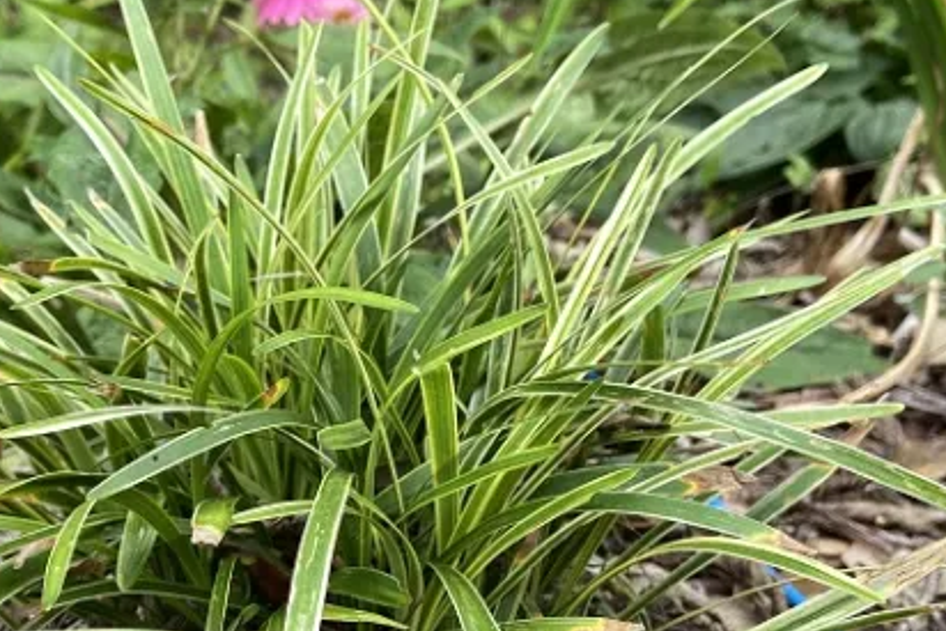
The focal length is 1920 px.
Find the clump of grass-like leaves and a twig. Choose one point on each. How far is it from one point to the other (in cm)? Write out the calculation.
Clump of grass-like leaves: pixel (320, 464), depth ~ 52.8 cm
Twig: pixel (919, 333), depth ~ 74.6 cm
Offset in the image plane ~ 22.9 cm
Depth offset = 74.6 - 52.8 = 21.8 cm
Total distance = sqrt(offset in the image plane**2 + depth offset**2) = sqrt(22.9**2 + 21.8**2) = 31.6 cm
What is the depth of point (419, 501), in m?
0.487
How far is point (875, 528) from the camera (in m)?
0.673
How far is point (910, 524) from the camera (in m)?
0.676
